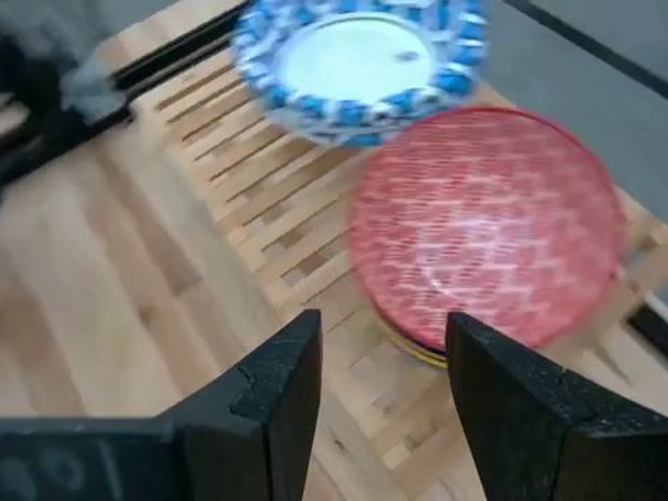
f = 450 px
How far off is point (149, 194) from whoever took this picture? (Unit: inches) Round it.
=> 24 inches.
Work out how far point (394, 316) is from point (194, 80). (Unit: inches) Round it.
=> 14 inches.
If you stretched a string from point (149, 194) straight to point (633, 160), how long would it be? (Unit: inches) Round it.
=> 57 inches.
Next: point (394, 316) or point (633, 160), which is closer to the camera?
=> Point (394, 316).
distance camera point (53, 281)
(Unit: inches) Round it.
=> 22 inches.
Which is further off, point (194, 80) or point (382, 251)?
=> Point (194, 80).
